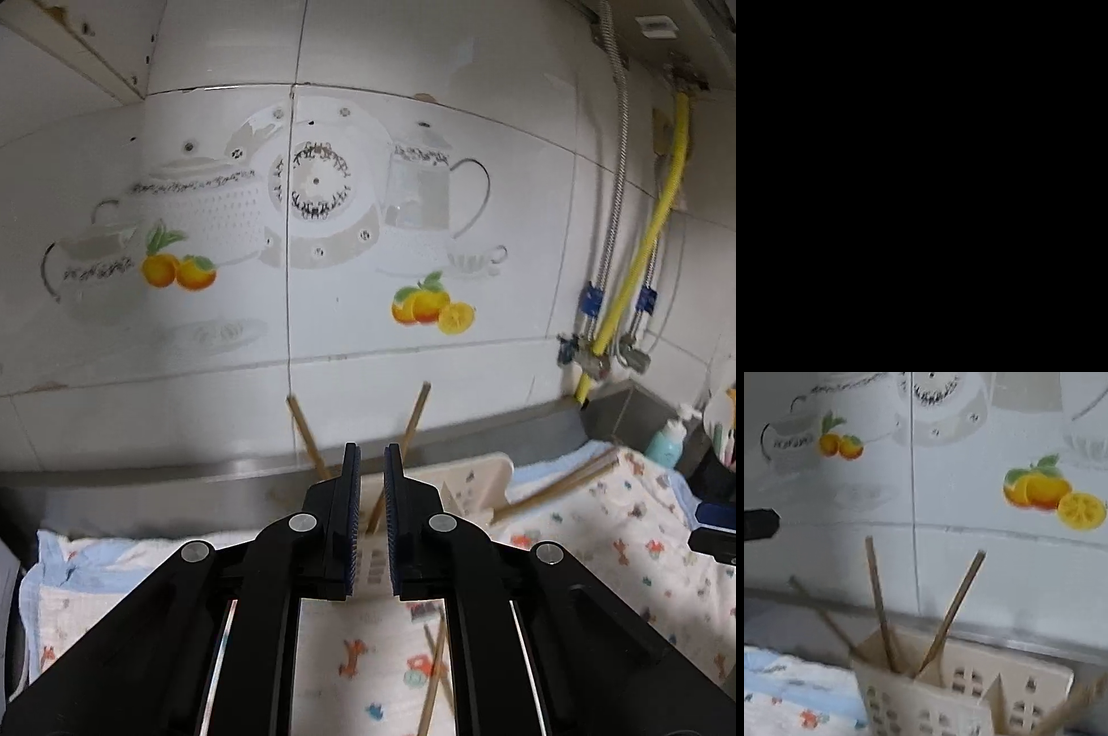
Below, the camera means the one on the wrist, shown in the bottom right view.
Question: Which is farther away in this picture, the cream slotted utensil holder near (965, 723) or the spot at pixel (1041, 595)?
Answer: spot at pixel (1041, 595)

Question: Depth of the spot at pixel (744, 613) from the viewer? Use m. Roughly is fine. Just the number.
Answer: 0.61

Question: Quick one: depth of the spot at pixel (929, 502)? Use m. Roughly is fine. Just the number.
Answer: 0.43

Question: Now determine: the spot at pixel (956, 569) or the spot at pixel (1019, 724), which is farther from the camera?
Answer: spot at pixel (956, 569)

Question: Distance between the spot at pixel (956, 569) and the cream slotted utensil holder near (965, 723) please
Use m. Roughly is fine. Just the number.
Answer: 0.19

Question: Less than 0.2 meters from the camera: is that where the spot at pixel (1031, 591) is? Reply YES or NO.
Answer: NO

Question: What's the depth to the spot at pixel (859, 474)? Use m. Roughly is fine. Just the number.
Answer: 0.46

